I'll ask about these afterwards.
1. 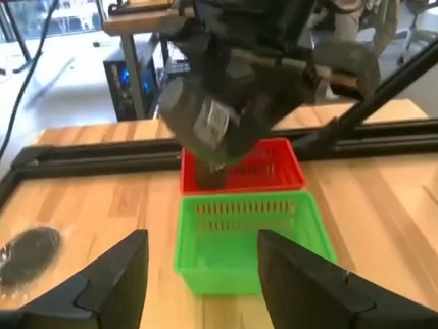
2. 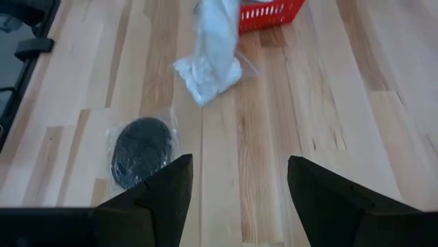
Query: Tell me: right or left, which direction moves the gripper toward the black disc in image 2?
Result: left
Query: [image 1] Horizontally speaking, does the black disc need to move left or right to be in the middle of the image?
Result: right
